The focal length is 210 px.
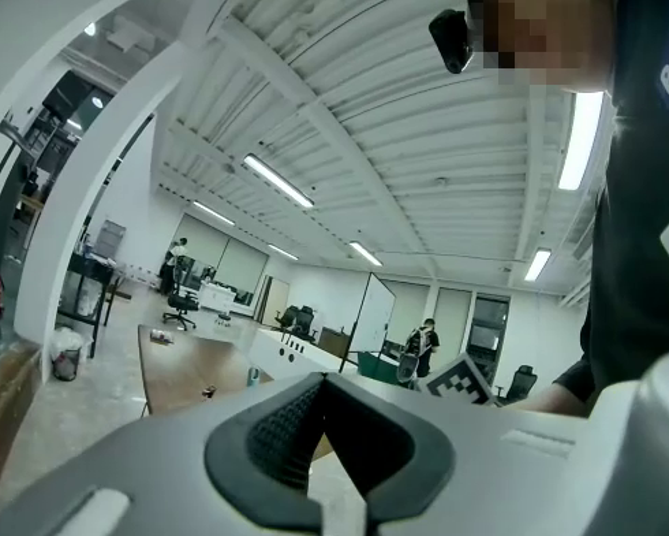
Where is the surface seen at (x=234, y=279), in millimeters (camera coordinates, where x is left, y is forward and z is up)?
(2699, 5159, -301)

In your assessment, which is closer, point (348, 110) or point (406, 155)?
point (348, 110)

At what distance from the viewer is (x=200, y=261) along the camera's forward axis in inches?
188.74

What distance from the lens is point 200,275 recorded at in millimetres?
4816

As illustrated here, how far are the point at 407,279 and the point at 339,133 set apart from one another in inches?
158.98

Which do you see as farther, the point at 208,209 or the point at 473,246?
the point at 208,209

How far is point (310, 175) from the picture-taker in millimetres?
2824

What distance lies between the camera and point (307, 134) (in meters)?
2.086

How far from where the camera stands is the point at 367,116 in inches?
66.48

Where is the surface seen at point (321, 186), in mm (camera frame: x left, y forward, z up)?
(188, 3022, 1242)

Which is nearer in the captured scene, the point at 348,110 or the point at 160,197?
the point at 348,110

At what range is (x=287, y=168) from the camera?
2801 millimetres

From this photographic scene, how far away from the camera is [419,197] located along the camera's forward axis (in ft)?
8.448

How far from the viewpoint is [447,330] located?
418.5 centimetres

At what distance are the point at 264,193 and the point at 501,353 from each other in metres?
5.544

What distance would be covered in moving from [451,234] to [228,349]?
337.5 cm

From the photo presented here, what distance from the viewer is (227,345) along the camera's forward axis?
1149 mm

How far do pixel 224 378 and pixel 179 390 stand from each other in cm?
24.1

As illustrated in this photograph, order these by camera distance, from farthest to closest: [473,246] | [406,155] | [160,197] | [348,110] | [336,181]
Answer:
[160,197] > [473,246] > [336,181] > [406,155] > [348,110]

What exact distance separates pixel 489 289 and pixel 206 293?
700.2cm

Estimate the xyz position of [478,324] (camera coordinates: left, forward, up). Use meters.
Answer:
(-3.174, 3.953, -1.212)

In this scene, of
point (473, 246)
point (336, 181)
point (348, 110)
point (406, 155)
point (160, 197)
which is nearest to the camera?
point (348, 110)

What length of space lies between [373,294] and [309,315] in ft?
10.321
